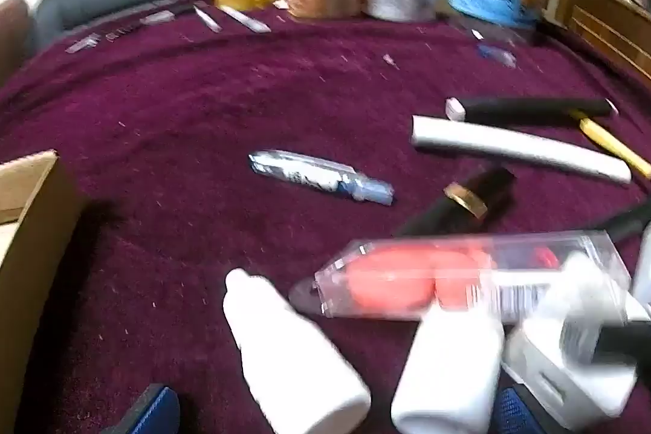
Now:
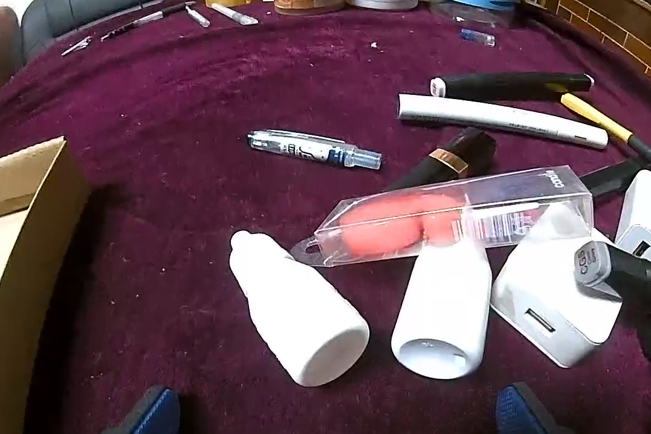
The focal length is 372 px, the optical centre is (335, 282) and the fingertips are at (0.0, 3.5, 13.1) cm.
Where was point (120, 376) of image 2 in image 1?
[109, 415]
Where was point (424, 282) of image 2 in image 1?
[429, 346]
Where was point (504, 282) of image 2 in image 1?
[517, 343]
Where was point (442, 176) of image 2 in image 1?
[455, 219]
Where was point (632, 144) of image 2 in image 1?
out of view
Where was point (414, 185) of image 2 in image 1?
[426, 232]
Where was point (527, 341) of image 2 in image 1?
[537, 401]
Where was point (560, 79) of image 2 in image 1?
[581, 106]
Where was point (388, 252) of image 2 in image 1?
[395, 310]
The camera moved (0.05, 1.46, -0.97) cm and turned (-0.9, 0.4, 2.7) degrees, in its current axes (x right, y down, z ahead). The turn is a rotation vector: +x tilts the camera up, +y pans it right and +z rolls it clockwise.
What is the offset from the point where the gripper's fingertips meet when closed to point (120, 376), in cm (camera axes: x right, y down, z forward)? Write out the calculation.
Same point in image 1: (109, 415)
Lens distortion: too large to triangulate
Depth ≈ 11.4 cm
Right of the camera ≈ -7.7 cm
Down from the camera ≈ 3.4 cm
From the fingertips = (right, down, depth) − fingertips = (-7.7, 3.4, 11.4) − (0.0, 3.5, 13.1) = (-7.7, -0.1, -1.7) cm
If I closed now, would that point be between the fingertips? no
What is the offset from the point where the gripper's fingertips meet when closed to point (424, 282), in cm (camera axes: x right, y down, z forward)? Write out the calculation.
Same point in image 1: (429, 346)
Lens distortion: small
Without the rotation = (429, 346) rotated by (0.9, -0.4, -2.7) degrees = (429, 335)
Disparity in y = 335 − 282 = 53 px
Pixels from centre = 335 − 282 = 53 px
Depth = (focal length × move down − pixels from centre × move ahead) / disparity = (372 × 1.46 − 53 × (-0.97)) / 53 = (543.12 − (-51.41)) / 53 = 594.53 / 53 = 11.2 cm
Right of the camera = (x − centre x) × depth / focal length = (424 − 335) × 11.2 / 372 = 2.7 cm
Down from the camera = (y − centre y) × depth / focal length = (282 − 282) × 11.2 / 372 = 0.0 cm
From the fingertips = (right, down, depth) − fingertips = (2.7, 0.0, 11.2) − (0.0, 3.5, 13.1) = (2.7, -3.5, -1.9) cm
If I closed now, would that point be between the fingertips? no
